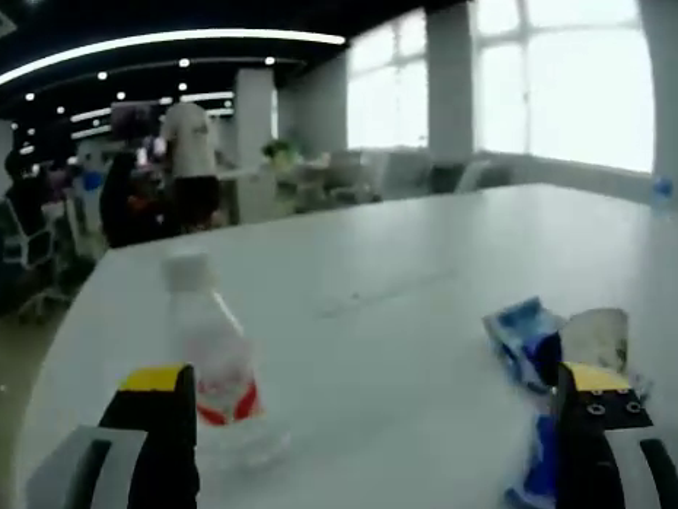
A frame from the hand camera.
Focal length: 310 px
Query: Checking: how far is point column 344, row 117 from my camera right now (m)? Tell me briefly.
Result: Point column 344, row 117 is at a depth of 4.49m.
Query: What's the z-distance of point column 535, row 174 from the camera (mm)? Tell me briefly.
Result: The distance between the lens and point column 535, row 174 is 2123mm.
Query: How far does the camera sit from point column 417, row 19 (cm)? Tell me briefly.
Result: Point column 417, row 19 lies at roughly 275cm from the camera.
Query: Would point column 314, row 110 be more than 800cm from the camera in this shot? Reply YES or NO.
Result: NO.
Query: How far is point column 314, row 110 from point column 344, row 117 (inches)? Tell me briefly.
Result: As the crow flies, point column 314, row 110 to point column 344, row 117 is 44in.
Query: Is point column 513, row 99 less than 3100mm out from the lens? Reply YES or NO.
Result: YES.
